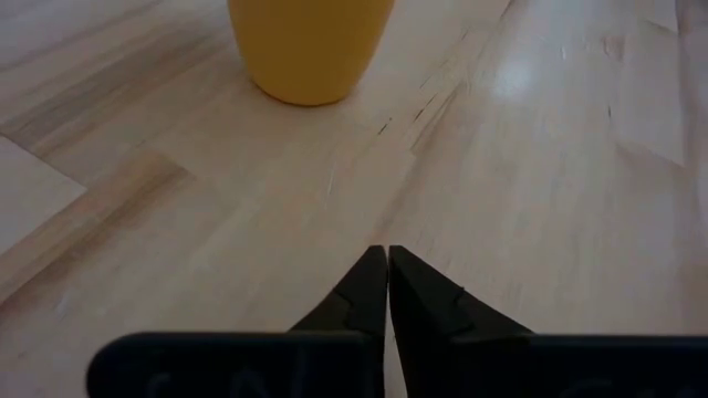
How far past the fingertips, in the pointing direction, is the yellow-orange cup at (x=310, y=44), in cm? about 5.6 centimeters
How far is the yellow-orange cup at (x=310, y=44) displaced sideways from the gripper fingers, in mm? left by 28 millimeters
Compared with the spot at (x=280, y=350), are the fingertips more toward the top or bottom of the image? top
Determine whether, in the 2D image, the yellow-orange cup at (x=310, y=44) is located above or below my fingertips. above
